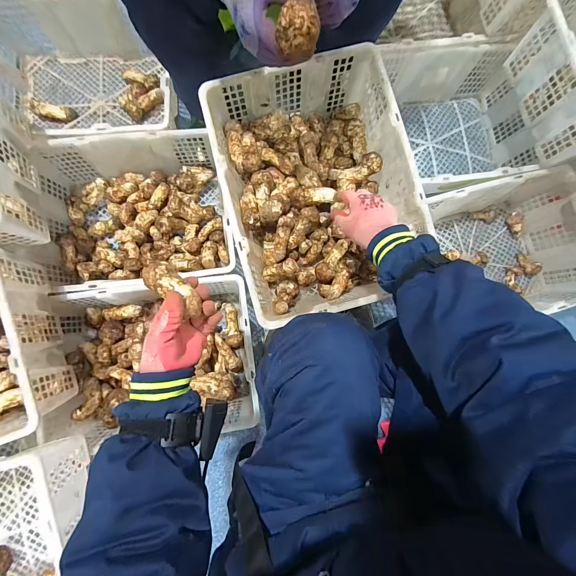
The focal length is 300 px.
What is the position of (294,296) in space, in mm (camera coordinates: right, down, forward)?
(13, 18, 650)

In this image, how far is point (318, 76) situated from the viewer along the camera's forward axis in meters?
0.575

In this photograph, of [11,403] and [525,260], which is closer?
[11,403]

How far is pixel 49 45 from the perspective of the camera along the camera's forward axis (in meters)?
0.821

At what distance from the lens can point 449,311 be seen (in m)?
0.316

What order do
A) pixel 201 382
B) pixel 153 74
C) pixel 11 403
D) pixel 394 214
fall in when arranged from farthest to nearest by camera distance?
1. pixel 153 74
2. pixel 201 382
3. pixel 11 403
4. pixel 394 214

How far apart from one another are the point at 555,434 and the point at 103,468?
0.401 meters

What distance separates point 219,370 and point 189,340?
0.401 meters

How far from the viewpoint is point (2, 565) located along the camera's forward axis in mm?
551

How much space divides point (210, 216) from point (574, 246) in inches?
37.37

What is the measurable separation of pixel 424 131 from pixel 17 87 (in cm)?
113.9

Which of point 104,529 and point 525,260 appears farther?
point 525,260

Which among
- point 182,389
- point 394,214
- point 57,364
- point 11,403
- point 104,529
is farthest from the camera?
point 57,364

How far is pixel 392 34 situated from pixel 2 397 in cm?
132.8

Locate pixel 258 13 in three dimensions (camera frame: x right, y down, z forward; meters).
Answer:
(-0.035, -0.330, 0.356)

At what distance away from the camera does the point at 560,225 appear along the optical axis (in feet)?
2.567

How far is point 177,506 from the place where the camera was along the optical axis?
0.986ft

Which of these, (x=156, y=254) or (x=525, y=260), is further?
(x=525, y=260)

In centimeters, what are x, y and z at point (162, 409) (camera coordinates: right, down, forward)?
(-14.4, 13.9, 33.9)

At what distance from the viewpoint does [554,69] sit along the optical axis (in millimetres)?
616

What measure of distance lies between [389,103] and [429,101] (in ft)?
1.512

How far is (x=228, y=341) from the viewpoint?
778 mm

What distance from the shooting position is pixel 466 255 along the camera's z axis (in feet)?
2.820
